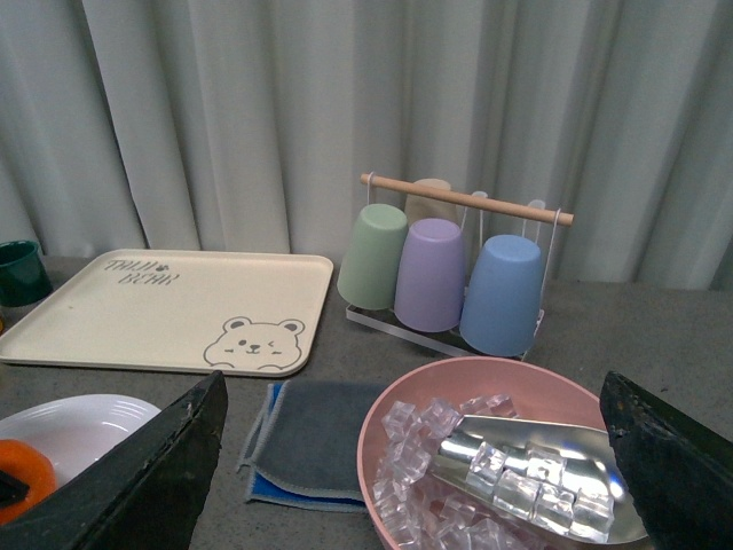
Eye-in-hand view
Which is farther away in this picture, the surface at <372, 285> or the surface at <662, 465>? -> The surface at <372, 285>.
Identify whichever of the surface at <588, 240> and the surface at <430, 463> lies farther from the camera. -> The surface at <588, 240>.
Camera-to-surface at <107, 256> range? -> 73.4 centimeters.
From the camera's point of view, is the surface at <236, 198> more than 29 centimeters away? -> Yes.
